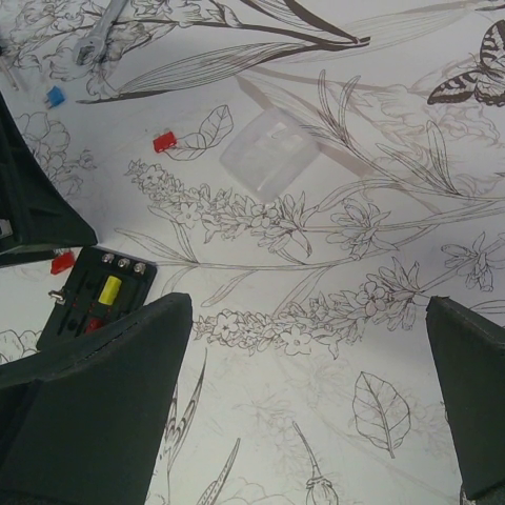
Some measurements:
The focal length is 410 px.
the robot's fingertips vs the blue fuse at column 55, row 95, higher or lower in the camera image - lower
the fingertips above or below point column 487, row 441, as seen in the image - above
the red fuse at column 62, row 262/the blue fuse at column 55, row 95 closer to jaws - the red fuse
